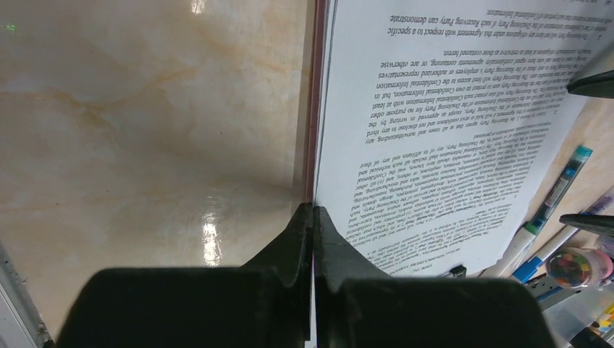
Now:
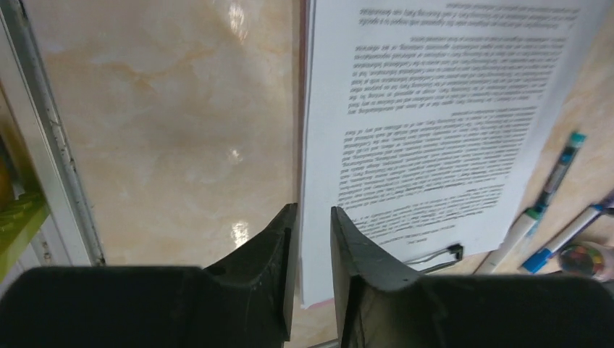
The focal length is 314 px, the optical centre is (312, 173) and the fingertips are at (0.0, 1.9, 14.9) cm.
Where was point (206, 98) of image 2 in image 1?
[185, 132]
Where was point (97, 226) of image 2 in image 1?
[32, 303]
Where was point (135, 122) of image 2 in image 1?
[83, 168]
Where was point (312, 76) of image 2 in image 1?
[327, 99]
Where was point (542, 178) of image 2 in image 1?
[544, 193]
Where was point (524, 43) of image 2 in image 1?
[555, 55]
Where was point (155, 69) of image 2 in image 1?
[109, 96]
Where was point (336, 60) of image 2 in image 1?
[356, 79]
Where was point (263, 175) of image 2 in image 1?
[258, 219]
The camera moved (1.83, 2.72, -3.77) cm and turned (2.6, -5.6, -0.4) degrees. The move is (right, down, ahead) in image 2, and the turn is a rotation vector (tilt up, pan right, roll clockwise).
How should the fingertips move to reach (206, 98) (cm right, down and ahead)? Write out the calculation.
Same point in image 1: (185, 132)
Lens distortion: small
Without the rotation = (185, 132) rotated by (-2.6, 5.6, 0.4) degrees = (220, 147)
Disparity in y = 147 - 98 = 49 px
Pixels from centre = 147 - 173 = -26 px
Depth = (focal length * move down - pixels from centre * move ahead) / disparity = (314 * 2.72 - (-26) * (-3.77)) / 49 = (854.08 - 98.02) / 49 = 756.06 / 49 = 15.4 cm
Right of the camera = (x - centre x) * depth / focal length = (206 - 312) * 15.4 / 314 = -5.2 cm
Down from the camera = (y - centre y) * depth / focal length = (98 - 173) * 15.4 / 314 = -3.7 cm
Offset = (right, down, depth) - fingertips = (-5.2, -3.7, 15.4) - (0.0, 1.9, 14.9) = (-5.2, -5.6, 0.5) cm
Would the fingertips close on that exact spot? no
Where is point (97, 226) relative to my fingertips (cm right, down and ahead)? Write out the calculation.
Same point in image 1: (32, 303)
Lens distortion: small
Without the rotation = (32, 303) rotated by (-2.6, 5.6, 0.4) degrees = (77, 307)
Disparity in y = 307 - 226 = 81 px
Pixels from centre = 307 - 173 = 134 px
Depth = (focal length * move down - pixels from centre * move ahead) / disparity = (314 * 2.72 - 134 * (-3.77)) / 81 = (854.08 - (-505.18)) / 81 = 1359.26 / 81 = 16.8 cm
Right of the camera ~ -11.7 cm
Down from the camera ~ 2.8 cm
Offset = (right, down, depth) - fingertips = (-11.7, 2.8, 16.8) - (0.0, 1.9, 14.9) = (-11.7, 0.9, 1.9) cm
Would the fingertips close on that exact spot? no
